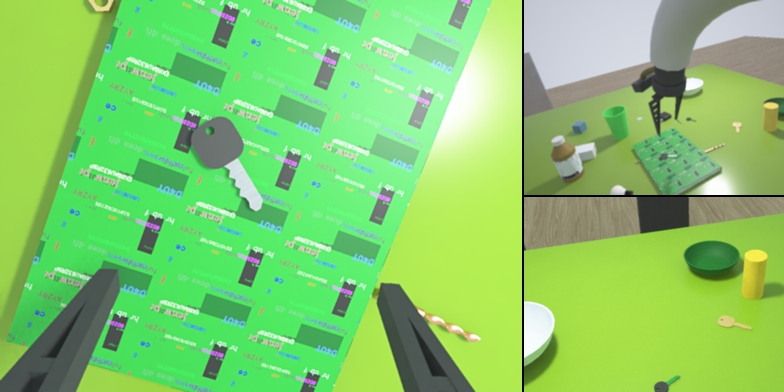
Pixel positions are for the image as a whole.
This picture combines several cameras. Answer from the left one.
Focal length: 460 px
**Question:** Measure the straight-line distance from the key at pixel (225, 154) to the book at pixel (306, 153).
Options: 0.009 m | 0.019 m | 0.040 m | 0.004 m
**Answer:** 0.040 m

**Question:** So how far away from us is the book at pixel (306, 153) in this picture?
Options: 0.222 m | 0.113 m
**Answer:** 0.222 m

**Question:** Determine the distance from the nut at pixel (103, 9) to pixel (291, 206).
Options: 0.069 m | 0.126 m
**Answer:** 0.126 m

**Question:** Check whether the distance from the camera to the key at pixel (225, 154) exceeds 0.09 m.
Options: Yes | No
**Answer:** Yes

